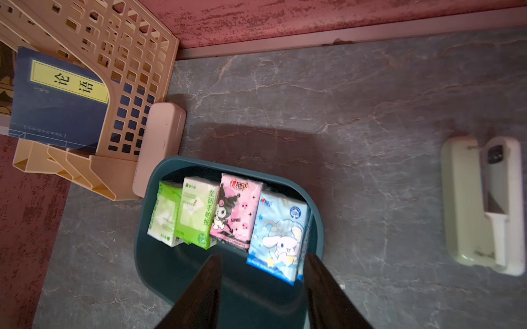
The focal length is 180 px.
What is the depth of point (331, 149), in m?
0.233
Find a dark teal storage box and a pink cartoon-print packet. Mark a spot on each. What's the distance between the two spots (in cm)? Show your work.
Dark teal storage box: at (260, 302), depth ≈ 23.7 cm
Pink cartoon-print packet: at (238, 194), depth ≈ 21.2 cm
Offset across the image ≈ 13.6 cm
Depth offset = 23.7 − 21.2 = 2.5 cm
Straight-line distance = √(offset across the image² + depth offset²) = √(13.6² + 2.5²) = 13.8 cm
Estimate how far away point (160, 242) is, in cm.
28.2
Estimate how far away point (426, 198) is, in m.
0.189
